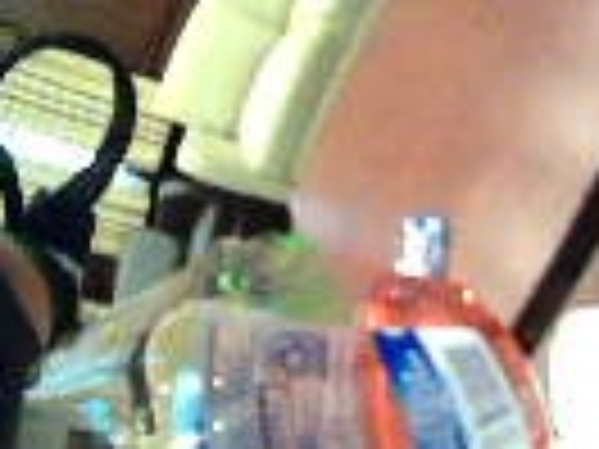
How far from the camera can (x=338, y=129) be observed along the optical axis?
65.5cm

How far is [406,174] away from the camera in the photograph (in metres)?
0.45

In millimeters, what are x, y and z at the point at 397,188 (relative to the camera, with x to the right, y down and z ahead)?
(134, -50, 465)

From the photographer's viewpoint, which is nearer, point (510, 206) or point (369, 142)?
point (510, 206)

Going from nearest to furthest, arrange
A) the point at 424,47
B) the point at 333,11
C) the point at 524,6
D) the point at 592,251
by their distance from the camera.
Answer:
1. the point at 592,251
2. the point at 524,6
3. the point at 424,47
4. the point at 333,11

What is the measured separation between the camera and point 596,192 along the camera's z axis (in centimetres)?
22.4

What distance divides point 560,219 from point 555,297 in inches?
2.79

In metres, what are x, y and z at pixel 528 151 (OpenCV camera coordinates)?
(0.229, -0.072, 0.292)

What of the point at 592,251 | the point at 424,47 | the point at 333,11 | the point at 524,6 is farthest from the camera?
the point at 333,11

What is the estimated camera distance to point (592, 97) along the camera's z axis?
0.23 m

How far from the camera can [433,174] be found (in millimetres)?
408

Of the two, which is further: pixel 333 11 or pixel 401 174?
pixel 333 11

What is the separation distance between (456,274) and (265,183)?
78.8cm

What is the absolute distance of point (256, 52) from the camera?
4.039 ft

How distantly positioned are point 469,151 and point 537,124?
0.292 ft

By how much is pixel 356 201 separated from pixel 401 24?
0.35 meters

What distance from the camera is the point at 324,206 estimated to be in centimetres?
62.5

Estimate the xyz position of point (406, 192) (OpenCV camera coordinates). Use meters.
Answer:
(0.141, -0.042, 0.445)

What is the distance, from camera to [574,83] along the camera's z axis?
254 mm

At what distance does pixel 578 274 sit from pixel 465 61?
31.8cm

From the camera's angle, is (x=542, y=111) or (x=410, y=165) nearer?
(x=542, y=111)

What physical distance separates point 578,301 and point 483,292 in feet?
0.33

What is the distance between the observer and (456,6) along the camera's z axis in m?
0.43
